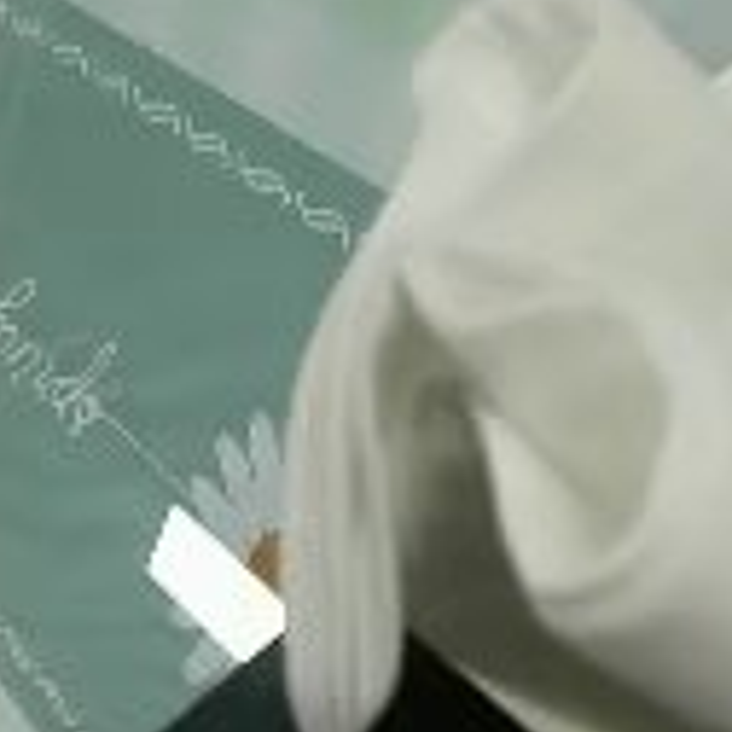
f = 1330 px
Query: Work out how far the spot at pixel [142, 26] is from the camera's viewpoint.
Result: around 52.3 centimetres
Query: Looking at this photo, would you say the spot at pixel [14, 107] is nearer to the camera than the spot at pixel [241, 258]? Reply YES or NO.
Result: NO
Query: Estimate depth: the spot at pixel [188, 659].
Result: around 49.3 centimetres
Query: What's the distance from my viewpoint to the spot at pixel [148, 287]?
Result: around 51.6 centimetres
Query: How far off is the spot at pixel [217, 2] from whoever took this picture?
Result: around 49.1 centimetres
Query: Please give distance of the spot at pixel [159, 368] from the spot at pixel [241, 258].
Result: around 6.2 centimetres
Query: Depth of the spot at pixel [159, 368] from the viewer?
Result: around 51.0 centimetres
